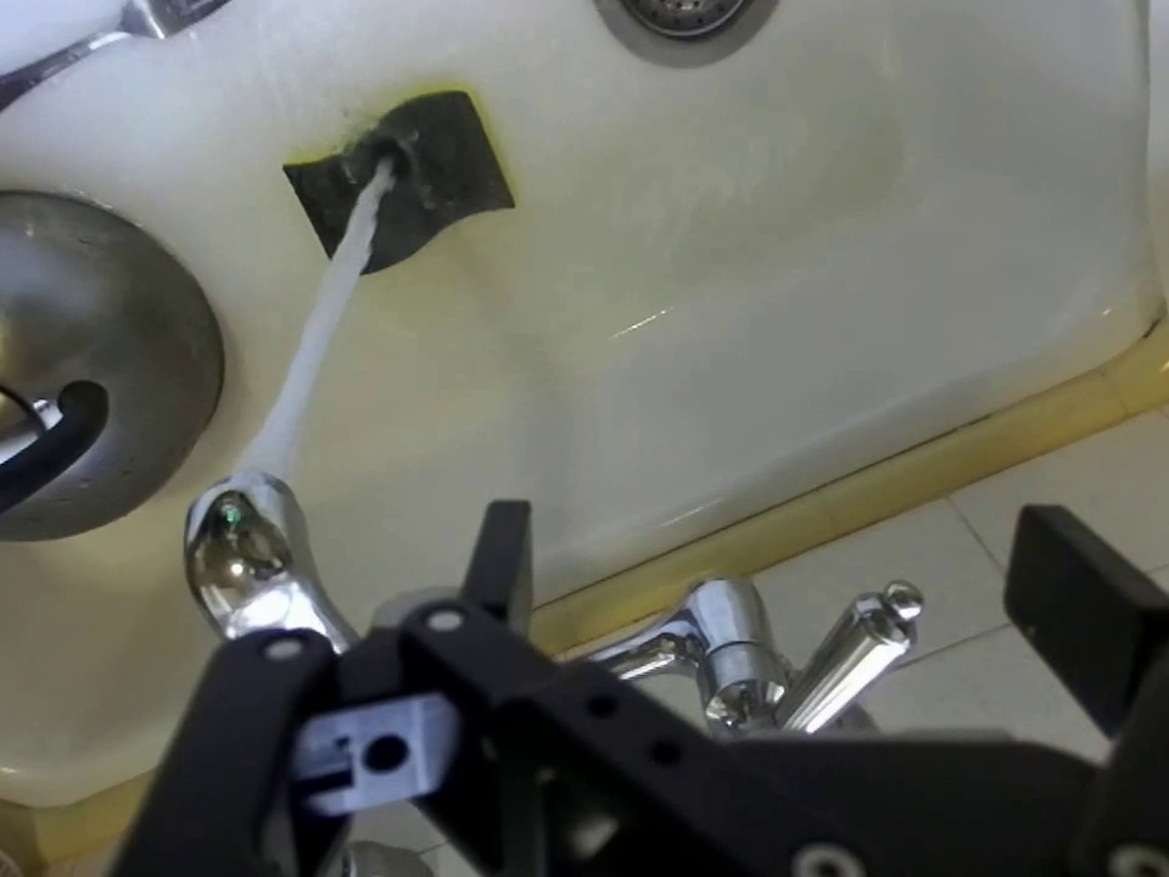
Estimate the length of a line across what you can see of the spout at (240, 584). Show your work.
Real size ≈ 2.7 cm
Edge pixels: (199, 603), (310, 553)
Size in the image = √((310 - 199)² + (603 - 553)²) = 122 px
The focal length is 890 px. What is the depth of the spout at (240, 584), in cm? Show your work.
Depth = focal length · real size / size in the image = 890 · 2.7 / 122 = 19.7 cm
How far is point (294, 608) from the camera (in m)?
0.213
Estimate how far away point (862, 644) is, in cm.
24.6
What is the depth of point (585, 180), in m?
0.541
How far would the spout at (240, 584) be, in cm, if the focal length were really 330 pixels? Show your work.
Depth = focal length · real size / size in the image = 330 · 2.7 / 122 = 7.3 cm
